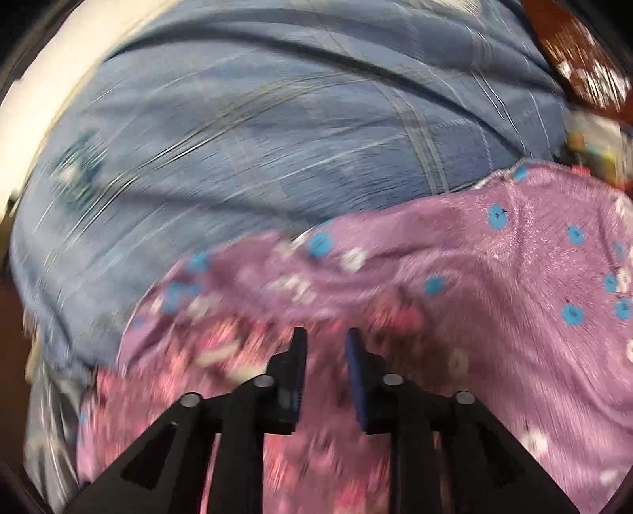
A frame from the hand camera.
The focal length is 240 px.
<question>Which one is deeper in the image, the spot at pixel (223,408) or the spot at pixel (327,201)? Reply in plain English.</question>
<answer>Comparing the spot at pixel (327,201) with the spot at pixel (223,408), the object at greater depth is the spot at pixel (327,201).</answer>
<question>Is the spot at pixel (311,98) nearer than 16 centimetres to the camera or not? Yes or no?</question>
<answer>no</answer>
<question>how far away is the spot at pixel (311,98) from the spot at pixel (410,276)
Reply in plain English.</question>
<answer>The spot at pixel (311,98) lies at a distance from the spot at pixel (410,276) of about 20.8 centimetres.</answer>
<question>How far does the spot at pixel (452,133) sit from the spot at pixel (223,408)? Reply in plain English.</question>
<answer>The vector from the spot at pixel (223,408) to the spot at pixel (452,133) has a length of 31.1 centimetres.</answer>
<question>Using depth, how far is the spot at pixel (327,201) from the spot at pixel (329,90)? Reply in plain English.</question>
<answer>From the spot at pixel (327,201) to the spot at pixel (329,90) it is 12.5 centimetres.</answer>
